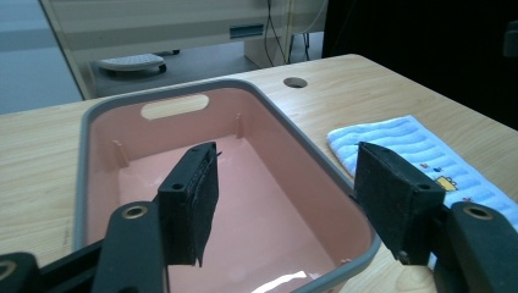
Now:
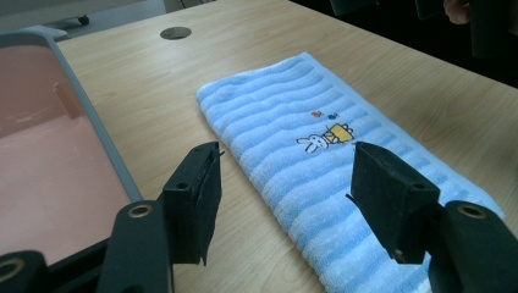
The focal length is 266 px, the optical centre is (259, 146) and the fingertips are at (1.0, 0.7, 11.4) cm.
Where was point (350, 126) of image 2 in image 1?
[453, 179]
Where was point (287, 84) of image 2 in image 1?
[397, 139]
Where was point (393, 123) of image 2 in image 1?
[491, 183]
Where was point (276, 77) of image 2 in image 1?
[388, 132]
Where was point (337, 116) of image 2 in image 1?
[441, 170]
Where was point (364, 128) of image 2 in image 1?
[466, 183]
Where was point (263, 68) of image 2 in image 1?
[376, 123]
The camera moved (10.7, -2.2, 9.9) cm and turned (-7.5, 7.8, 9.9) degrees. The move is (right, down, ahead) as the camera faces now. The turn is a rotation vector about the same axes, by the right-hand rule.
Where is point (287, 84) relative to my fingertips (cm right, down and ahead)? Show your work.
In image 1: (397, 139)
Lens distortion: small
Corrected for the turn = (397, 139) rotated by (7.5, -7.8, -9.9) degrees = (350, 86)
Disparity in x = 350 - 287 = 63 px
Pixels from centre = 350 - 259 = 91 px
Depth = (focal length * move right - pixels from centre * move ahead) / disparity = (266 * 10.7 - 91 * 9.9) / 63 = (2846.2 - 900.9) / 63 = 1945.3 / 63 = 30.9 cm
Right of the camera = (x - centre x) * depth / focal length = (287 - 259) * 30.9 / 266 = 3.3 cm
Down from the camera = (y - centre y) * depth / focal length = (84 - 146) * 30.9 / 266 = -7.2 cm
Offset = (right, down, depth) - fingertips = (3.3, -7.2, 30.9) - (1.0, 0.7, 11.4) = (2.3, -7.9, 19.5) cm
Would closing now pinch that exact spot? no
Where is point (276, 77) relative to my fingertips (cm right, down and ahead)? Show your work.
In image 1: (388, 132)
Lens distortion: small
Corrected for the turn = (388, 132) rotated by (7.5, -7.8, -9.9) degrees = (341, 80)
Disparity in x = 341 - 276 = 65 px
Pixels from centre = 341 - 259 = 82 px
Depth = (focal length * move right - pixels from centre * move ahead) / disparity = (266 * 10.7 - 82 * 9.9) / 65 = (2846.2 - 811.8) / 65 = 2034.4 / 65 = 31.3 cm
Right of the camera = (x - centre x) * depth / focal length = (276 - 259) * 31.3 / 266 = 2.0 cm
Down from the camera = (y - centre y) * depth / focal length = (77 - 146) * 31.3 / 266 = -8.1 cm
Offset = (right, down, depth) - fingertips = (2.0, -8.1, 31.3) - (1.0, 0.7, 11.4) = (1.0, -8.8, 19.9) cm
Would closing now pinch that exact spot? no
